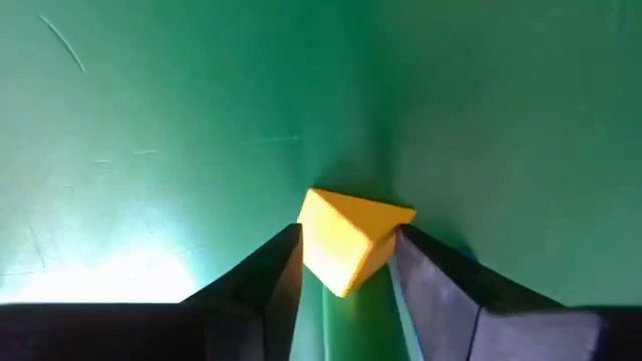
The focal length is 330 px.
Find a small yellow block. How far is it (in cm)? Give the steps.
Location: (346, 244)
Edges: (339, 296), (360, 198)
Apparent size = √((360 − 339)² + (296 − 198)²) = 100 px
Actual size ≈ 3.3 cm
Distance = focal length × actual size / apparent size = 330 × 3.3 / 100 = 10.9 cm
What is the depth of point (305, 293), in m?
0.142
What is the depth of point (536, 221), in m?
0.123
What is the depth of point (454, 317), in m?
0.068
